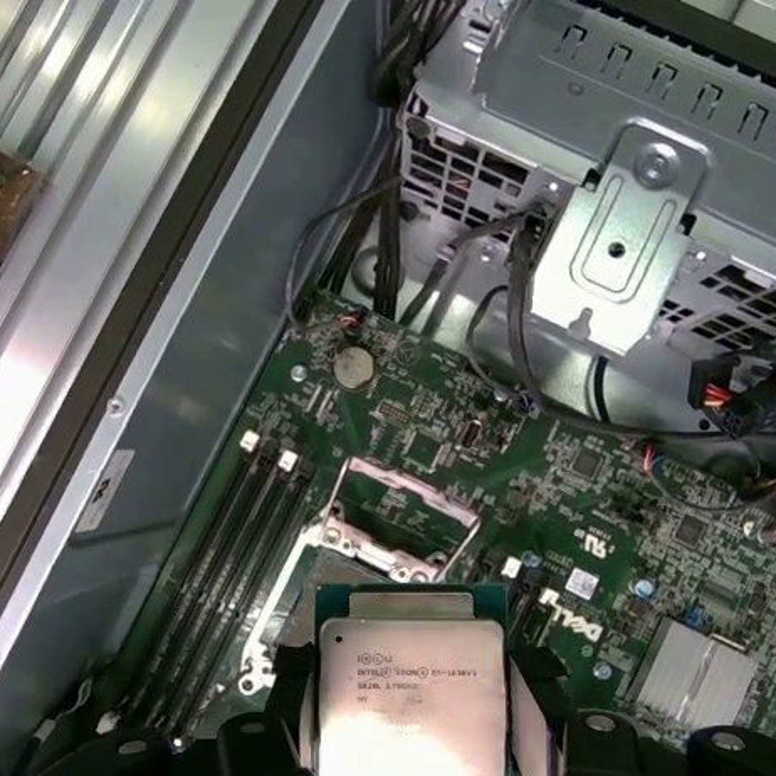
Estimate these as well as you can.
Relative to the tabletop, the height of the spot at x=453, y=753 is 7.3 in.
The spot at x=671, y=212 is 3.5 in above the tabletop.
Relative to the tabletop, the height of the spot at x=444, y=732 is 7.3 in.
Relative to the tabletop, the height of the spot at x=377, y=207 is 0.0 in.
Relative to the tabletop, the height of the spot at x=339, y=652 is 7.3 in.
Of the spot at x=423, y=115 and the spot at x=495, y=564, the spot at x=423, y=115 is higher.
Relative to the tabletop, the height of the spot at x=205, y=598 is 0.7 in.
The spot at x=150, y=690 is 0.7 in above the tabletop.
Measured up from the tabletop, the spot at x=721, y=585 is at 0.0 in.
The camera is 13.3 in above the tabletop.
